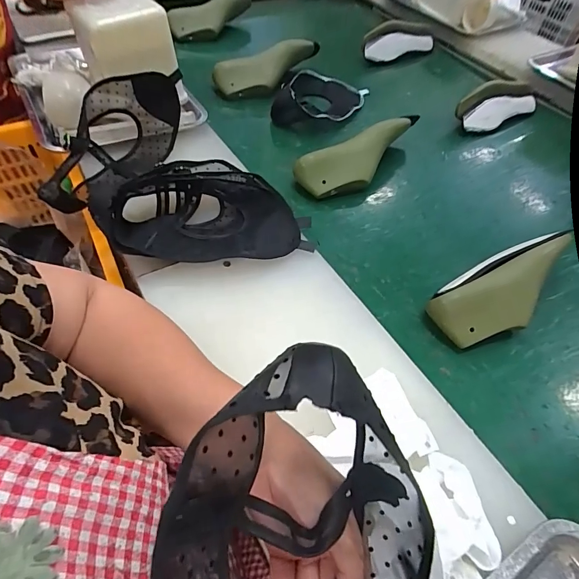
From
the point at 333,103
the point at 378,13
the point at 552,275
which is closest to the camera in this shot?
the point at 552,275

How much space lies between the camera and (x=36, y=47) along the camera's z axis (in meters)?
0.951

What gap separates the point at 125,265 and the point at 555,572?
0.559m

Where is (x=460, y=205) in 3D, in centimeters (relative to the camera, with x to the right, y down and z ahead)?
(33.1, -16.2, 74.5)

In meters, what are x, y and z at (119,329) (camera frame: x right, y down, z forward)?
(-0.140, 0.033, 0.316)

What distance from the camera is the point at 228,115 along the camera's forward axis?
939mm

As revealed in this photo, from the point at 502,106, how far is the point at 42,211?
1118 millimetres

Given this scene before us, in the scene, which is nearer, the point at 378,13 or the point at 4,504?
the point at 4,504

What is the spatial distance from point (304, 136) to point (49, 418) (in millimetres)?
782

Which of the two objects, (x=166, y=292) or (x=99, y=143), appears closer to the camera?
(x=166, y=292)

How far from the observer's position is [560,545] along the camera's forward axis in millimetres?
350

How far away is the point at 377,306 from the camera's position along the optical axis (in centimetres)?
57.9

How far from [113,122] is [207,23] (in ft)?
2.364

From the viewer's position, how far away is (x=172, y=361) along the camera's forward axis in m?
0.311

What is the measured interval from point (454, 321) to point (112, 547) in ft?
1.523

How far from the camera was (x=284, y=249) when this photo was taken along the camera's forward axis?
0.553 meters

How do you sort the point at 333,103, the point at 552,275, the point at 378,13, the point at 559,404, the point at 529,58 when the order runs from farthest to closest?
the point at 378,13, the point at 529,58, the point at 333,103, the point at 552,275, the point at 559,404

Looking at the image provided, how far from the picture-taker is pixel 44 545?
0.177 m

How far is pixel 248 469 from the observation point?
0.219 m

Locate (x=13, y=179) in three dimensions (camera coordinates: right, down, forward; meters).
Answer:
(-0.614, -0.245, 0.856)

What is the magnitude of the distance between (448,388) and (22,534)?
1.526 feet

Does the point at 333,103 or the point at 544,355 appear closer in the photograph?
the point at 544,355

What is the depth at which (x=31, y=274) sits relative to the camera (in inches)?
10.64
